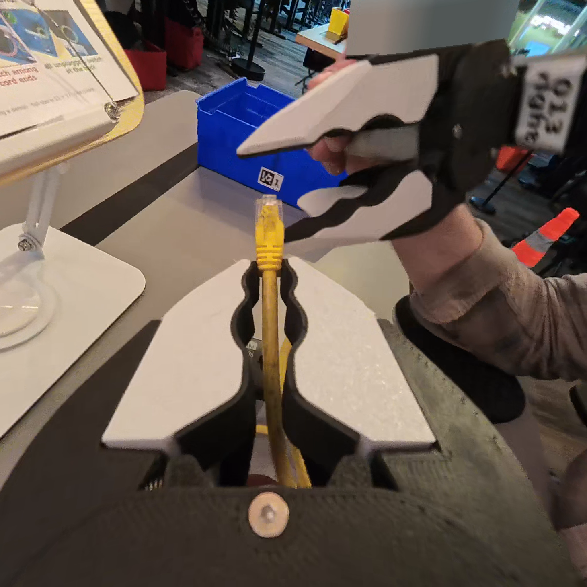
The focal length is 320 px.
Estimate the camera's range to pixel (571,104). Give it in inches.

around 6.3 in

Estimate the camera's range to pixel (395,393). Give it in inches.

around 2.9 in

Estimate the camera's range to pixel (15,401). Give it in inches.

around 9.3 in

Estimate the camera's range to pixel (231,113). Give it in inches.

around 24.6 in

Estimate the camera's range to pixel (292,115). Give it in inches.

around 4.9 in

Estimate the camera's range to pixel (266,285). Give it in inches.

around 5.1 in

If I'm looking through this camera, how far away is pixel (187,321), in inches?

around 3.6 in

